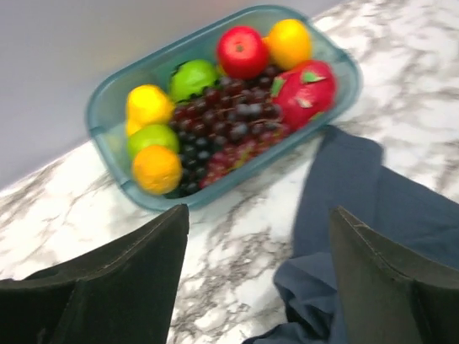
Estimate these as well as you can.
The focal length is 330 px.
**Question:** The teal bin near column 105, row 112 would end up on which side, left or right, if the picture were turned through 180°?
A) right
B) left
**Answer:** A

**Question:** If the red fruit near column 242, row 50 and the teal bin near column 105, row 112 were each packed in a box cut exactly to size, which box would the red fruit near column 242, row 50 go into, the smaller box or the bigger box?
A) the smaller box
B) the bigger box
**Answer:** A

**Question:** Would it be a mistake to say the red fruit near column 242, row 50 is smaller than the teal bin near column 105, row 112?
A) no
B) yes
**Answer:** A

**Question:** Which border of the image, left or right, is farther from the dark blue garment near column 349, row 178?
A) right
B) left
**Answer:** B

